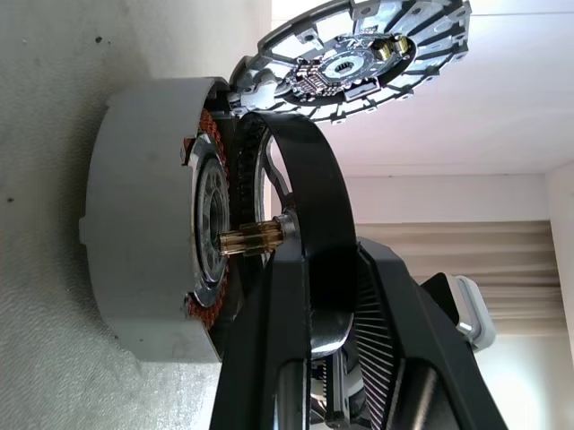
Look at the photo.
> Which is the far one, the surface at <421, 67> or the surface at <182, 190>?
The surface at <421, 67>
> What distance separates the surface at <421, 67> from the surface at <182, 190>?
About 11.2 cm
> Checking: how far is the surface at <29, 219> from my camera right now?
About 6.9 cm
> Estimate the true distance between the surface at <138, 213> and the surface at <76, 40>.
About 4.6 cm
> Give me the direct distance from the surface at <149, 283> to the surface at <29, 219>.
About 2.7 cm
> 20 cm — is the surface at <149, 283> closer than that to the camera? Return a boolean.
True
